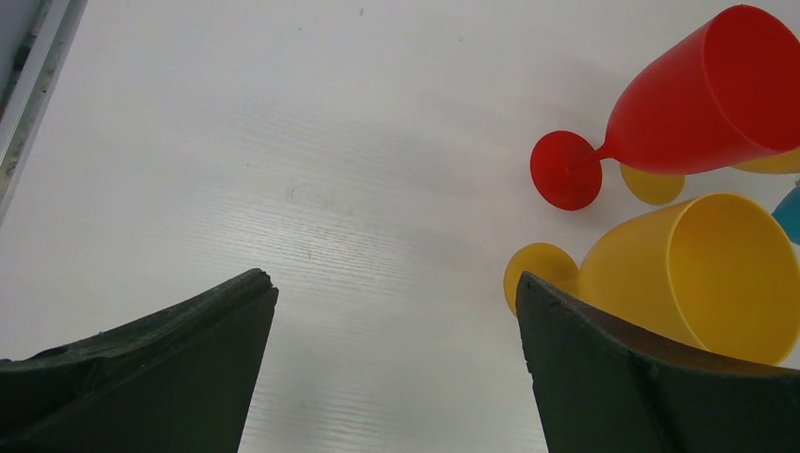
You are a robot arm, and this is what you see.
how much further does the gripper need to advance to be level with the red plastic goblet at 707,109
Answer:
Roughly 10.1 cm.
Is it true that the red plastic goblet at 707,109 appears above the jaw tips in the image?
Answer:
Yes.
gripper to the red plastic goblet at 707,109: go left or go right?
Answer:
Right.
